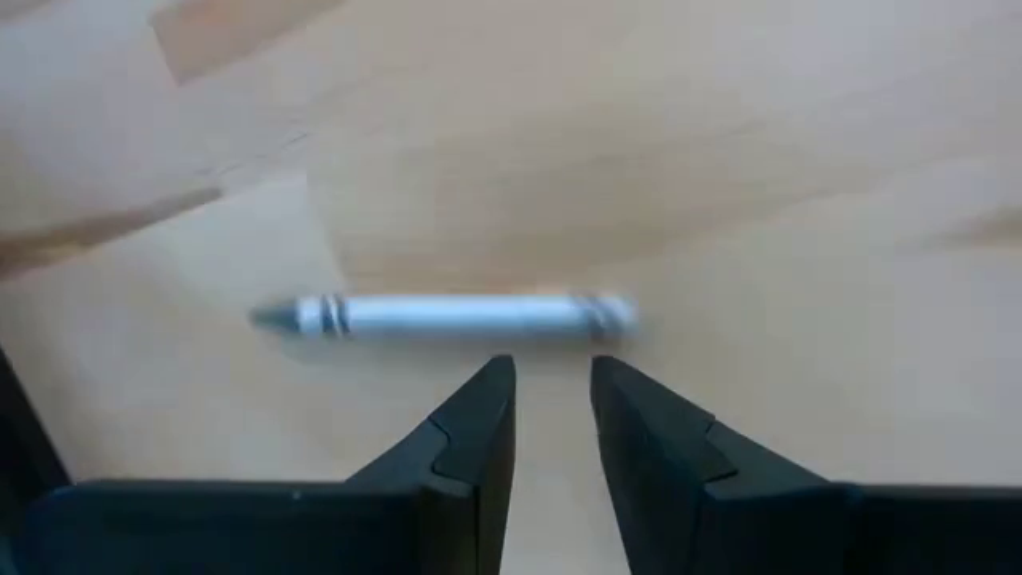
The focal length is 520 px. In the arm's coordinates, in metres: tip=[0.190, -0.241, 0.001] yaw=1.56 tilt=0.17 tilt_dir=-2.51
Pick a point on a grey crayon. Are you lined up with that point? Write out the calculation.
Grey crayon: pixel (447, 315)
Where the gripper would land: (562, 360)
Gap right in the picture ≈ -0.027 m
Gap up in the picture ≈ 0.011 m
Picture right, in the arm's axes = (cos(yaw), sin(yaw)) = (cos(1.56), sin(1.56)) = (0.011, 1.000)
Picture up, in the arm's axes = (-sin(yaw), cos(yaw)) = (-1.000, 0.011)
Move = gap right × picture right + gap up × picture up = -0.027 × (0.011, 1.000) + 0.011 × (-1.000, 0.011) = (-0.011, -0.027) m
Target = tip + move = (0.190, -0.241) + (-0.011, -0.027) = (0.179, -0.268) m
Distance to move = √((-0.011)² + (-0.027)²) = 0.029 m
Lined up (within 0.02 m)? 0.029 ≥ 0.02, so no
